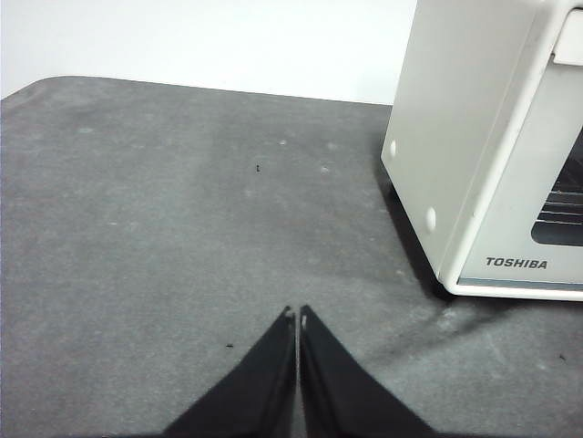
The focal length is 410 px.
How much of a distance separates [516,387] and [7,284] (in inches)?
12.98

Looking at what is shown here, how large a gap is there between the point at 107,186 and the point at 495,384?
353 millimetres

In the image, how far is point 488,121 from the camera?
0.228 m

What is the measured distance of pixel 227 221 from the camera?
14.32 inches

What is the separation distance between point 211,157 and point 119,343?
264 millimetres

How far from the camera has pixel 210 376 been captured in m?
0.233

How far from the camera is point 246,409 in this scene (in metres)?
0.072

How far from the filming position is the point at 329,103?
2.241 feet

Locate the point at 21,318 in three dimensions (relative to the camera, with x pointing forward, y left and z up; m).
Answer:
(0.252, 0.168, -0.060)

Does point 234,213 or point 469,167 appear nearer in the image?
point 469,167

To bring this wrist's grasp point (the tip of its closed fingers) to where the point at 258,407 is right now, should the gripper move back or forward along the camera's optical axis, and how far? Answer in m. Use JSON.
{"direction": "back", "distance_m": 0.051}

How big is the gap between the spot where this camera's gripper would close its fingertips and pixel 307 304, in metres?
0.168

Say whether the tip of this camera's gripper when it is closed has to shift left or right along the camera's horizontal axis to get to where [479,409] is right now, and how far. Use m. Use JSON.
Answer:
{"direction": "right", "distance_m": 0.101}

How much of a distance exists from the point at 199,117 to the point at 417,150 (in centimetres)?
34.1

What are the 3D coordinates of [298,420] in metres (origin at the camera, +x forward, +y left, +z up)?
(0.217, 0.000, -0.105)

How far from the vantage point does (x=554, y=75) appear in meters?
0.197

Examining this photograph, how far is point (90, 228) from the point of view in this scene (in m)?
0.334

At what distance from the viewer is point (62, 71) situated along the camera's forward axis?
0.645 m

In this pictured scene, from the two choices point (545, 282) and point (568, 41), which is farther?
point (545, 282)

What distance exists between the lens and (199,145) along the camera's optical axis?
1.606ft

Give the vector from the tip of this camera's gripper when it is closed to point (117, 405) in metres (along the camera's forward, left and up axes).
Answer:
(0.090, 0.094, -0.066)

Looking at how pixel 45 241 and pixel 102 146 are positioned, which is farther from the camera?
pixel 102 146

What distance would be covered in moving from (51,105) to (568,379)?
62.6 centimetres

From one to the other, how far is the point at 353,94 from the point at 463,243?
19.21 inches

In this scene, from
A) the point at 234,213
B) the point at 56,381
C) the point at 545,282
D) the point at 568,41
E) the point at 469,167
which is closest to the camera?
the point at 568,41

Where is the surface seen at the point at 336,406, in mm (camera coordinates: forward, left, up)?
(71, -7, -32)

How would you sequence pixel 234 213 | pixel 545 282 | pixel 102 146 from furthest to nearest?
pixel 102 146 > pixel 234 213 > pixel 545 282
